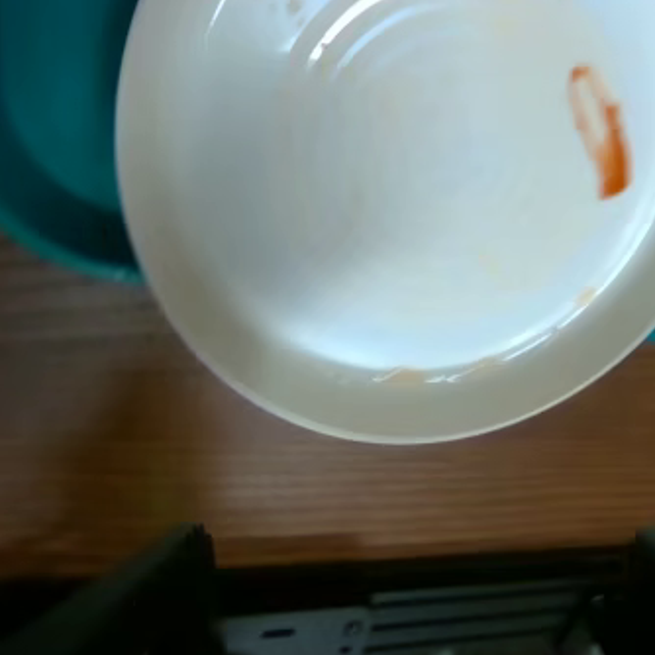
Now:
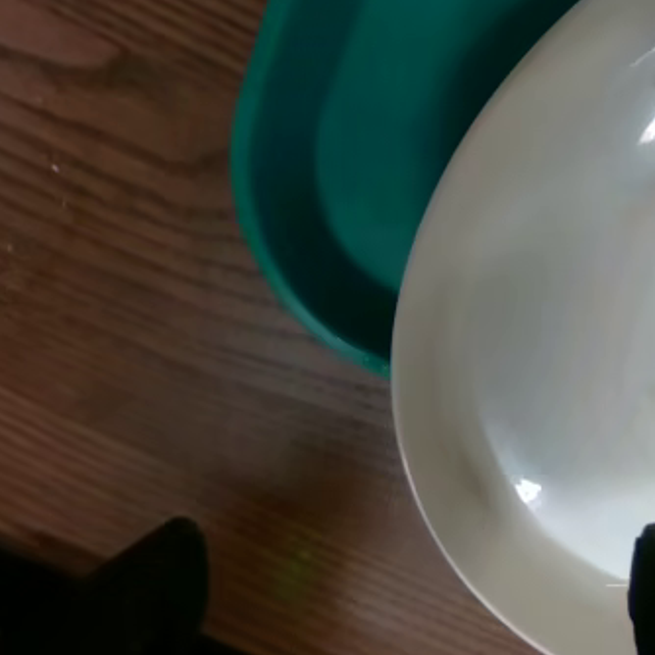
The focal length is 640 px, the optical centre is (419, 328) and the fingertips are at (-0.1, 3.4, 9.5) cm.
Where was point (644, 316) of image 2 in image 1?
[319, 169]
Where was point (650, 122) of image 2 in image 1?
[262, 26]
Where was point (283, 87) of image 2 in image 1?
out of view
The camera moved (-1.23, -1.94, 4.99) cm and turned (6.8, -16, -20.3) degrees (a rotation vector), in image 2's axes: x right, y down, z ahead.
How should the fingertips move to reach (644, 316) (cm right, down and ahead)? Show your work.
In image 1: (319, 169)
Lens distortion: small
Corrected for the turn = (319, 169) rotated by (-6.8, 16, 20.3) degrees = (543, 253)
Shift in x = 543 - 644 = -101 px
Pixels from centre = 543 - 419 = 124 px
Depth = (focal length * move right - pixels from centre * move ahead) / shift = (640 * (-1.23) - 124 * 4.99) / (-101) = (-787.2 - 618.76) / (-101) = -1405.96 / (-101) = 13.9 cm
Right of the camera = (x - centre x) * depth / focal length = (644 - 419) * 13.9 / 640 = 4.9 cm
Down from the camera = (y - centre y) * depth / focal length = (316 - 328) * 13.9 / 640 = -0.3 cm
From the fingertips = (right, down, depth) - fingertips = (4.9, -0.3, 13.9) - (-0.1, 3.4, 9.5) = (5.0, -3.7, 4.4) cm
Between the fingers? no
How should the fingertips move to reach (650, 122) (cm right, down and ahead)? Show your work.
In image 1: (262, 26)
Lens distortion: small
Corrected for the turn = (262, 26) rotated by (-6.8, 16, 20.3) degrees = (538, 112)
Shift in x = 538 - 650 = -112 px
Pixels from centre = 538 - 419 = 119 px
Depth = (focal length * move right - pixels from centre * move ahead) / shift = (640 * (-1.23) - 119 * 4.99) / (-112) = (-787.2 - 593.81) / (-112) = -1381.01 / (-112) = 12.3 cm
Right of the camera = (x - centre x) * depth / focal length = (650 - 419) * 12.3 / 640 = 4.4 cm
Down from the camera = (y - centre y) * depth / focal length = (122 - 328) * 12.3 / 640 = -4.0 cm
From the fingertips = (right, down, depth) - fingertips = (4.4, -4.0, 12.3) - (-0.1, 3.4, 9.5) = (4.5, -7.4, 2.8) cm
Between the fingers? no
